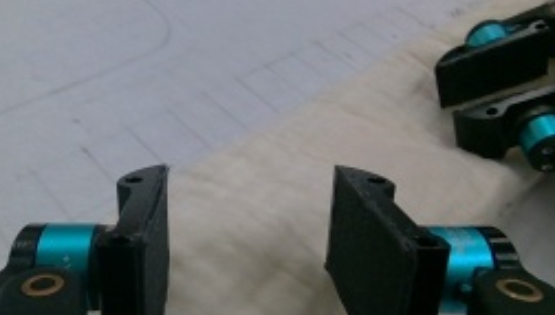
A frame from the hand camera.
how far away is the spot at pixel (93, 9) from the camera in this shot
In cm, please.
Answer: 22.5 cm
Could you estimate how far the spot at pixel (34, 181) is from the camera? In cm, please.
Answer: 14.8 cm
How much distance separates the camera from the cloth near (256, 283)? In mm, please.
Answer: 118 mm
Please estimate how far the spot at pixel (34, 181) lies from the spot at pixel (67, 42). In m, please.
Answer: 0.082 m
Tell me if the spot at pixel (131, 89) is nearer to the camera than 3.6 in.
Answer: no
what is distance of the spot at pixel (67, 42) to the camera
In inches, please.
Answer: 8.0 in
